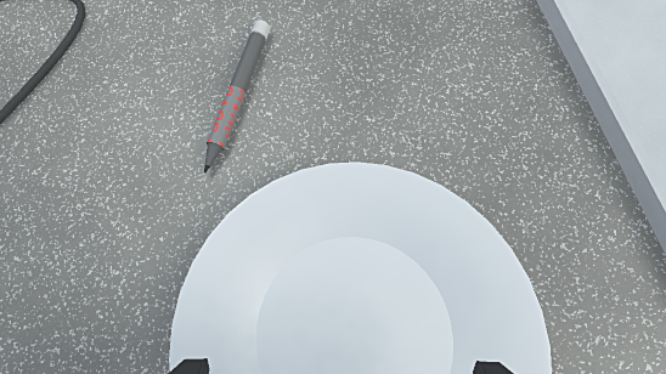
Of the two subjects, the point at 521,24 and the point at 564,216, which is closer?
the point at 564,216

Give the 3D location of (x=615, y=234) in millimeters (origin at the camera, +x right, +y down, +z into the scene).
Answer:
(134, 23, 176)

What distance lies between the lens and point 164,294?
0.167 meters

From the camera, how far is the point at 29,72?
0.210 meters

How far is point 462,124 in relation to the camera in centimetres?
19.6

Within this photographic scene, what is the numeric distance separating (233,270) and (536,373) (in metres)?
0.131

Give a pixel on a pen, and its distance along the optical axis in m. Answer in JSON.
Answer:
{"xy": [236, 92], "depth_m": 0.193}

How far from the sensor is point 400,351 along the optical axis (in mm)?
155

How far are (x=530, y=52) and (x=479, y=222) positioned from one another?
0.114m

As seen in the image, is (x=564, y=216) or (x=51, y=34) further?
(x=51, y=34)

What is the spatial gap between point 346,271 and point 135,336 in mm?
103

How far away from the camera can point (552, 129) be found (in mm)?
194

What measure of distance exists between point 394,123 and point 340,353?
0.119m

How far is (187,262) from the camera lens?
0.172 metres

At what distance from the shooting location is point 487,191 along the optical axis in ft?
0.602

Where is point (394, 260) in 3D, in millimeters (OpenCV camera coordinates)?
(29, 35, 168)

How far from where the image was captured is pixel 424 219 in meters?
0.167

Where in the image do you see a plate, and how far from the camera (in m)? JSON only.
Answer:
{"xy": [356, 298], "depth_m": 0.163}
